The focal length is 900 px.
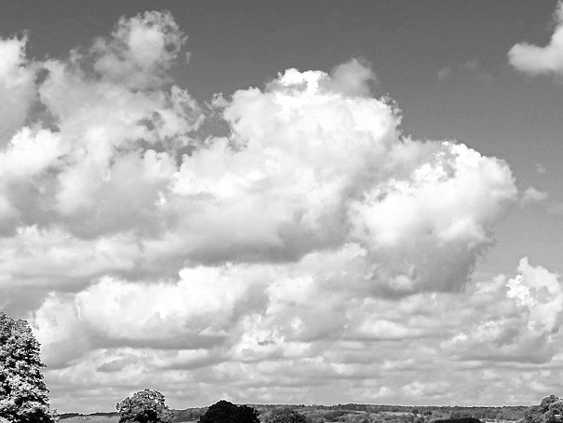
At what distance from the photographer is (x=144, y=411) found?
78.7 metres

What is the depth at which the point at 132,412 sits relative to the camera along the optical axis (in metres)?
78.3

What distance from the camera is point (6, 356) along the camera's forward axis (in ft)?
195

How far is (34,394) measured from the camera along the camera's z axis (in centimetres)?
5901
